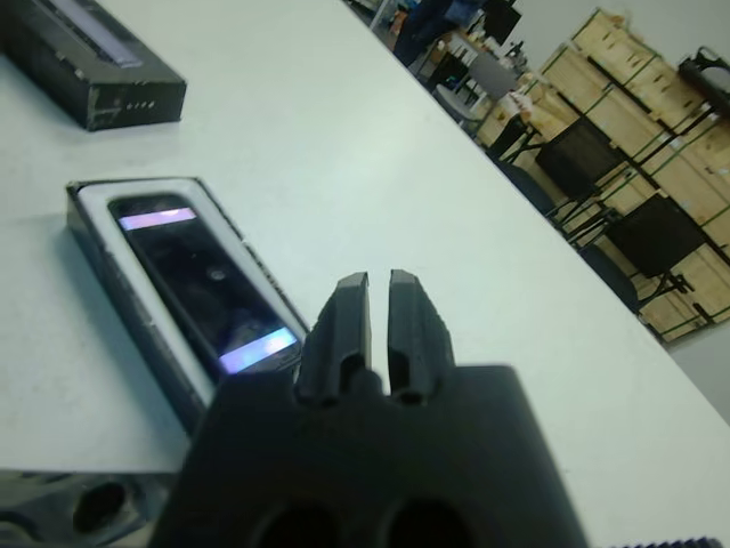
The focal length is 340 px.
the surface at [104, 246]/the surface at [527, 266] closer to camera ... surface at [104, 246]
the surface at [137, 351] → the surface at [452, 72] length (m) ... 3.775
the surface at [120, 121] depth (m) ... 0.170
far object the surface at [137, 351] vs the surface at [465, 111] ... surface at [465, 111]
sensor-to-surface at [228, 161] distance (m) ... 0.203
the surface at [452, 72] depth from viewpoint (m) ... 3.162
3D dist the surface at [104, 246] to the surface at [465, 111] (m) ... 2.907
